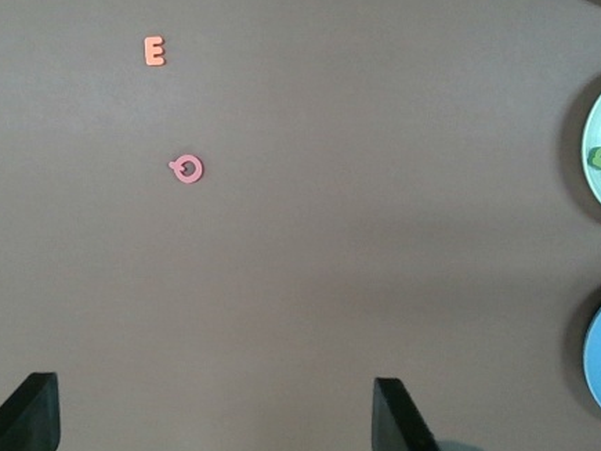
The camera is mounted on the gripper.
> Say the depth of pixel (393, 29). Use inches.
24.0 in
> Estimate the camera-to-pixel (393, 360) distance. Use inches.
26.5 in
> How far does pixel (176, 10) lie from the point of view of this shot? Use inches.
23.3 in
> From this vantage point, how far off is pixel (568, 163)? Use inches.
25.5 in
